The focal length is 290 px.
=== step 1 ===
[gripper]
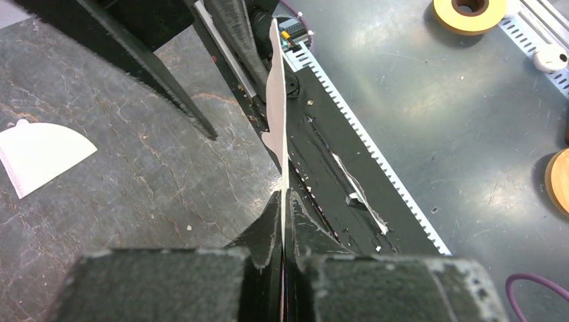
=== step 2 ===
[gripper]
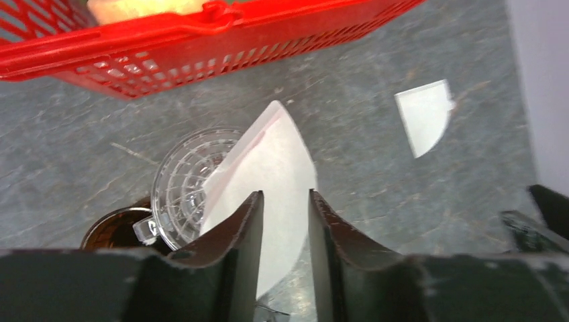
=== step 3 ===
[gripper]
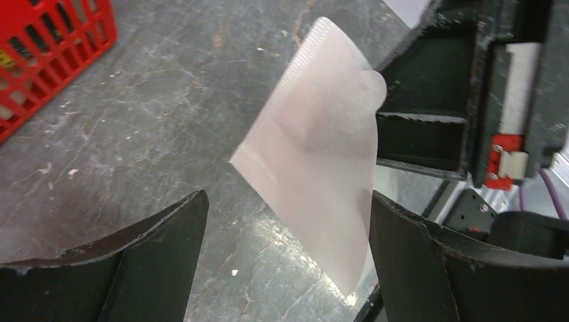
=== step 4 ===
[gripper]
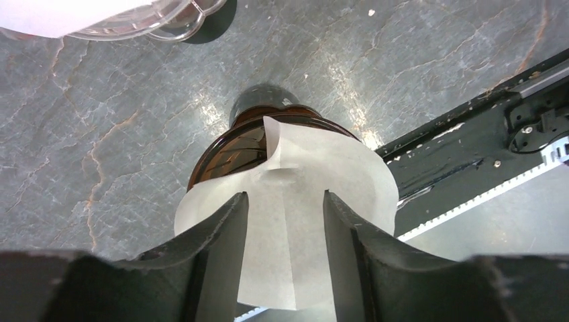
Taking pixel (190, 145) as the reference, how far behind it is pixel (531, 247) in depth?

0.095 metres

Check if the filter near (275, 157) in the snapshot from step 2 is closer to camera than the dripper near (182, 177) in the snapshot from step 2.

yep

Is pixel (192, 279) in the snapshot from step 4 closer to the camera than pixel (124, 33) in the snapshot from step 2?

yep

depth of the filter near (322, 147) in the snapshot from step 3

0.154 metres

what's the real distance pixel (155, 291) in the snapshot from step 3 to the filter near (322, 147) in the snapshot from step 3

0.099 metres

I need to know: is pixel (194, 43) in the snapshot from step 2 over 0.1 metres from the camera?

yep

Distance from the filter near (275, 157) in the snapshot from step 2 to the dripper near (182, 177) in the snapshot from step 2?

0.079 metres

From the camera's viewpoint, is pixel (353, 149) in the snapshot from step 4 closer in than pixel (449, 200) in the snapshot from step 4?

yep

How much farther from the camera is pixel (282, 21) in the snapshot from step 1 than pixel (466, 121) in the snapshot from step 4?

0.138 metres

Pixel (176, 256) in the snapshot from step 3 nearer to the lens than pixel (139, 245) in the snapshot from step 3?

nope

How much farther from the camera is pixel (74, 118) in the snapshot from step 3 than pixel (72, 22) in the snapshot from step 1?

0.188 metres

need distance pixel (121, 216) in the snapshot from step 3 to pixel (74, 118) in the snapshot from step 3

0.120 metres

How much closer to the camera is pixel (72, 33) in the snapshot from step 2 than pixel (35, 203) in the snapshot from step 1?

0.244 metres

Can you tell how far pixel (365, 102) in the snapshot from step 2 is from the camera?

0.486 metres

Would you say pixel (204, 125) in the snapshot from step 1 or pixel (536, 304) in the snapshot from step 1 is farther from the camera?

pixel (536, 304) in the snapshot from step 1

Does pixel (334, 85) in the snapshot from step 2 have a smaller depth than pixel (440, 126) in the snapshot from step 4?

nope

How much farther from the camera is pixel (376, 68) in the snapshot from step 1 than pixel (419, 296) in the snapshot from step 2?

0.459 metres

